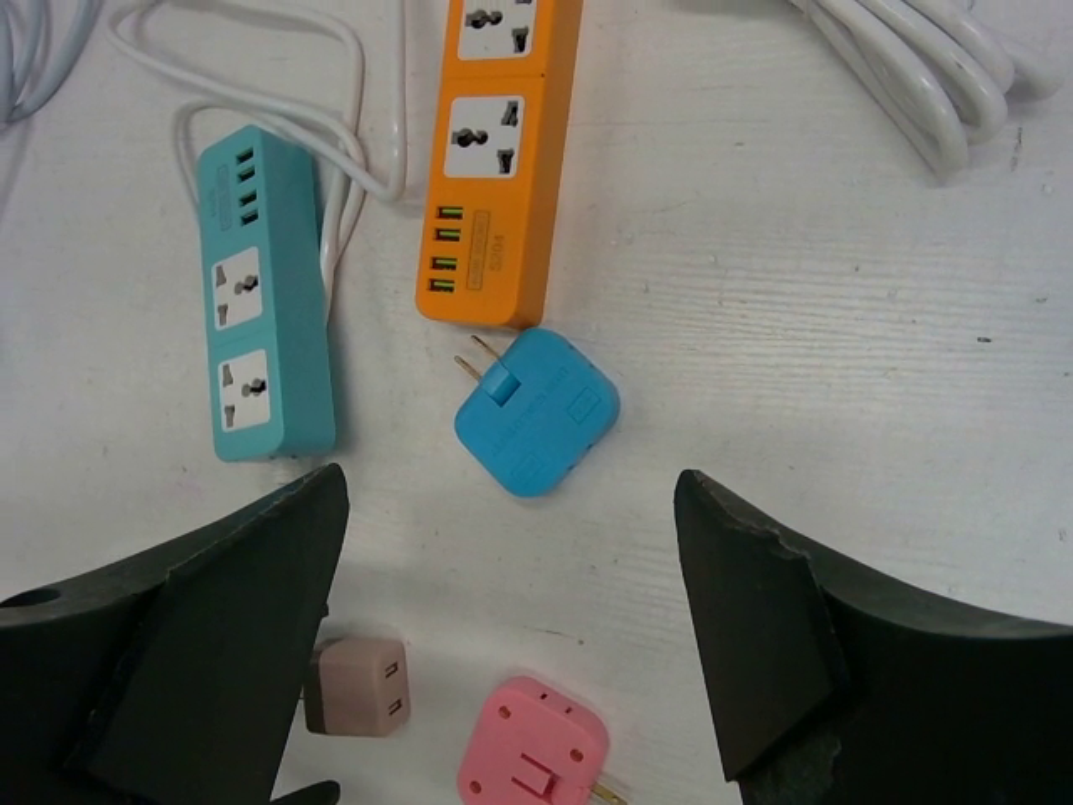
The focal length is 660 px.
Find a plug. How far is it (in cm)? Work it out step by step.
Location: (542, 406)
Edges: (474, 455), (573, 348)
Size in pixels = √((573 - 474)² + (455 - 348)²) = 146 px
True size ≈ 6.5 cm
Depth = focal length · true size / size in pixels = 660 · 6.5 / 146 = 29.4 cm
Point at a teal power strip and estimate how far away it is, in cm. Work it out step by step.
Location: (270, 369)
Edges: (205, 296), (322, 287)
Size in pixels = √((322 - 205)² + (296 - 287)²) = 117 px
True size ≈ 5.7 cm
Depth = focal length · true size / size in pixels = 660 · 5.7 / 117 = 32.2 cm
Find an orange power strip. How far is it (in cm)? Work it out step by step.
Location: (512, 49)
Edges: (432, 151), (560, 166)
Size in pixels = √((560 - 432)² + (166 - 151)²) = 129 px
True size ≈ 5.6 cm
Depth = focal length · true size / size in pixels = 660 · 5.6 / 129 = 28.7 cm
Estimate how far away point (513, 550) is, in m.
0.306
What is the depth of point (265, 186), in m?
0.306
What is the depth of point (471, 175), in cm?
27.7
